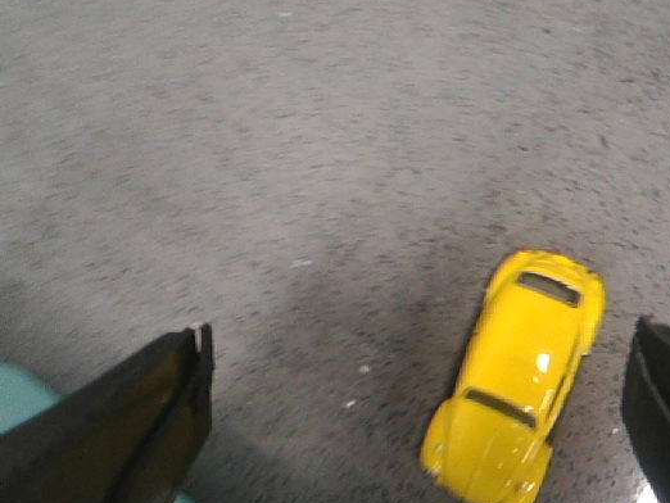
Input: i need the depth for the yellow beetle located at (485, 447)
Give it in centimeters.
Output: 23.5
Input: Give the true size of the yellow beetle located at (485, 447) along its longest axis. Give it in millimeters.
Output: 103
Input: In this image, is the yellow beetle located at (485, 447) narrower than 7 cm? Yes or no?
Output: Yes
